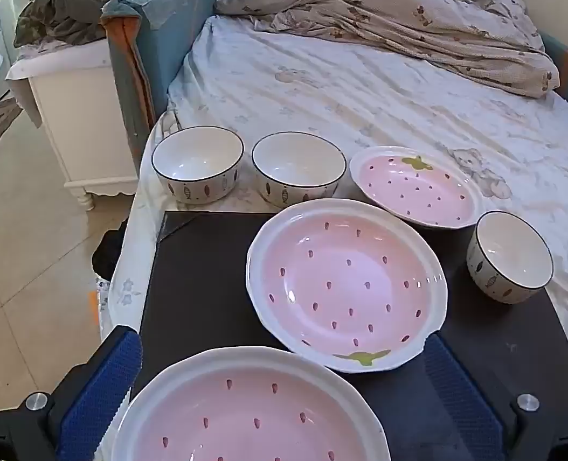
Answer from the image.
1. The surface at column 219, row 455 — depth?
8.0 inches
2. The surface at column 368, row 351 — depth?
10.5 inches
3. The surface at column 272, row 362 — depth?
9.5 inches
4. The surface at column 494, row 238 — depth?
13.5 inches
5. The surface at column 286, row 262 — depth?
13.1 inches
6. The surface at column 434, row 22 — depth?
33.2 inches
7. Could you work out the distance between the surface at column 286, row 262 and the surface at column 494, row 238?
10.0 inches
8. what is distance of the surface at column 57, row 182 to the camera
42.8 inches
